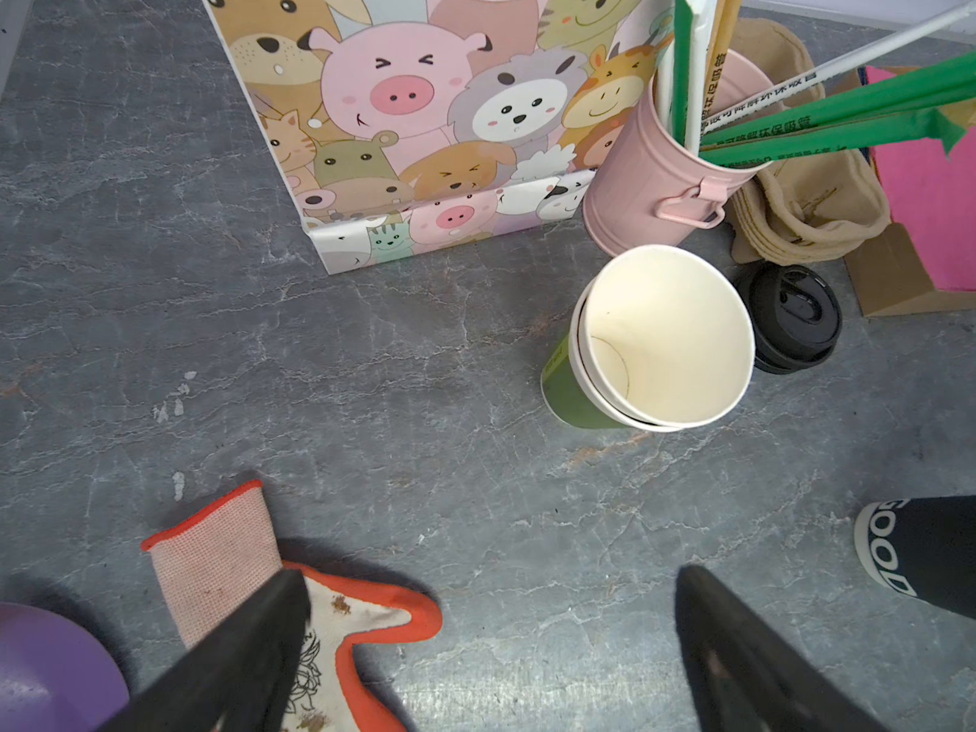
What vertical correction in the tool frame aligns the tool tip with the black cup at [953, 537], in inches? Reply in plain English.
The up/down offset of the black cup at [953, 537] from the tool axis, in the end effector's frame, is 4.8 in down.

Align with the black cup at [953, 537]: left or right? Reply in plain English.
The side of the gripper that the black cup at [953, 537] is on is the right.

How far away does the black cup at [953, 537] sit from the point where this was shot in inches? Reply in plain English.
The black cup at [953, 537] lies at roughly 10.2 in from the camera.

